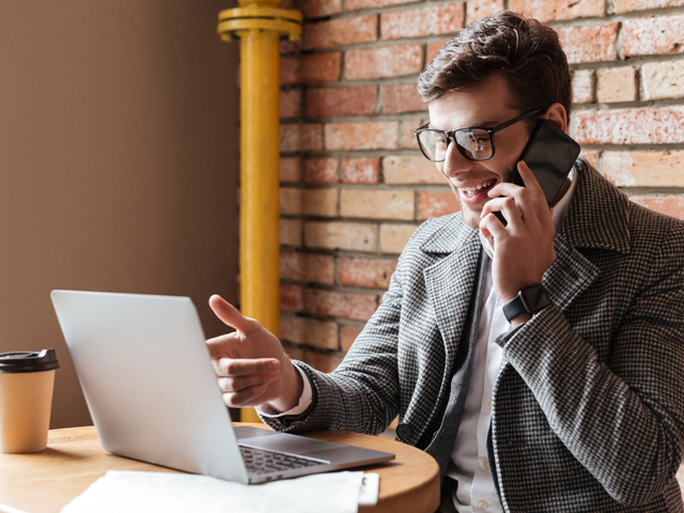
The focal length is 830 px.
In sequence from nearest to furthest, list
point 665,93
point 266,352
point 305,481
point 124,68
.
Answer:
point 305,481, point 266,352, point 665,93, point 124,68

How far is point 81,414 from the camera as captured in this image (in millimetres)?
2103

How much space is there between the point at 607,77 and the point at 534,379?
2.77 ft

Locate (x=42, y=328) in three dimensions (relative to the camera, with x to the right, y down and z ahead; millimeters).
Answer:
(-706, 170, 1976)

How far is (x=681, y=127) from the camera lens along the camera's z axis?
168 centimetres

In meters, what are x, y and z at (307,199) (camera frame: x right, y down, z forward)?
(-0.10, -0.16, 2.34)

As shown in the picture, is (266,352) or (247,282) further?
(247,282)

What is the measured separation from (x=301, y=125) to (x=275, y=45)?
239 millimetres

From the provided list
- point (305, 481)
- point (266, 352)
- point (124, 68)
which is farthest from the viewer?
point (124, 68)

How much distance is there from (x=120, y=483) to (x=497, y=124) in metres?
0.83

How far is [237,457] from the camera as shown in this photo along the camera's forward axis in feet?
3.24

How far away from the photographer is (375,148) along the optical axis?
217cm

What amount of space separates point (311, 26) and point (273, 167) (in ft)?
1.36

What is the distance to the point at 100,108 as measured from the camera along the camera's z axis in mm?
2088

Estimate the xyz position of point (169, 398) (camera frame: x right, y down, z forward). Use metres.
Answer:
(-0.21, 0.18, 1.04)

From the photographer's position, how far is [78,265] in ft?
6.74

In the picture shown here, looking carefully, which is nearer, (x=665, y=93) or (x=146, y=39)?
(x=665, y=93)

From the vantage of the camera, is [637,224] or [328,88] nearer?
[637,224]

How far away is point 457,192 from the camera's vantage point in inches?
59.9

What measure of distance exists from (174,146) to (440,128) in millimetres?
1031

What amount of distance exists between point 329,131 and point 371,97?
0.54 ft

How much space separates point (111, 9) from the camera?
210 centimetres

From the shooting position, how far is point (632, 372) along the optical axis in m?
1.23
